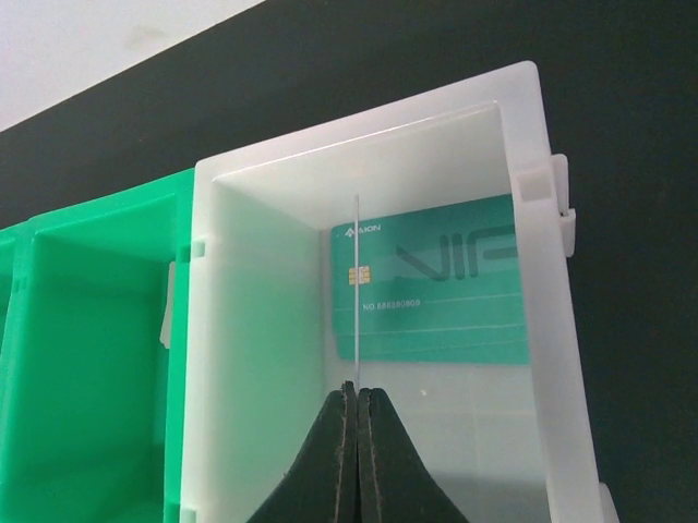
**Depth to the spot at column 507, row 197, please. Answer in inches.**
The depth is 6.9 inches.

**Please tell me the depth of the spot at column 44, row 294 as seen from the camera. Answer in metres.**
It's about 0.213 metres away.

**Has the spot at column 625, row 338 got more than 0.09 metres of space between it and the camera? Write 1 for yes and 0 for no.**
1

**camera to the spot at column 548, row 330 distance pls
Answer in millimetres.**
98 millimetres or so.

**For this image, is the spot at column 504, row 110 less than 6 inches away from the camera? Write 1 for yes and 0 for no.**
1

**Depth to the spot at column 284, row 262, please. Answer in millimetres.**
Somewhere near 189 millimetres.

